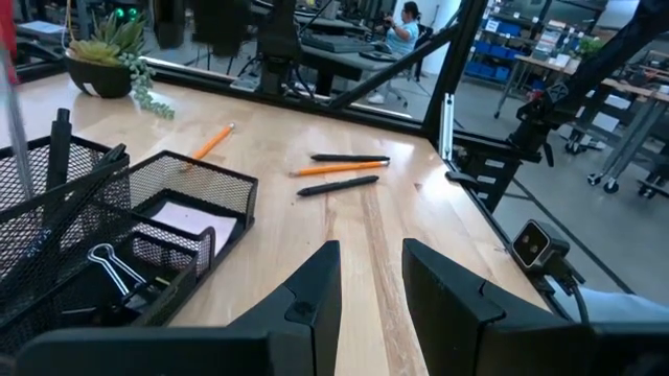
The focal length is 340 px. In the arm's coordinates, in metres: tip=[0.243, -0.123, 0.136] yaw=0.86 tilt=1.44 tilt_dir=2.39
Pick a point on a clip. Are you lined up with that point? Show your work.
Clip: pixel (102, 261)
Going straight down, the gripper lands: below the image
Offset right in the image ≈ -0.131 m
Offset up in the image ≈ 0.074 m
Image right, in the arm's axes = (cos(yaw), sin(yaw)) = (cos(0.86), sin(0.86)) = (0.652, 0.758)
Image up, in the arm's axes = (-sin(yaw), cos(yaw)) = (-0.758, 0.652)
Move = offset right × image right + offset up × image up = -0.131 × (0.652, 0.758) + 0.074 × (-0.758, 0.652) = (-0.142, -0.051) m
New position = tip + move = (0.243, -0.123) + (-0.142, -0.051) = (0.101, -0.174) m
Length of the move = √((-0.142)² + (-0.051)²) = 0.151 m
Lined up (within 0.02 m)? 0.151 ≥ 0.02, so no
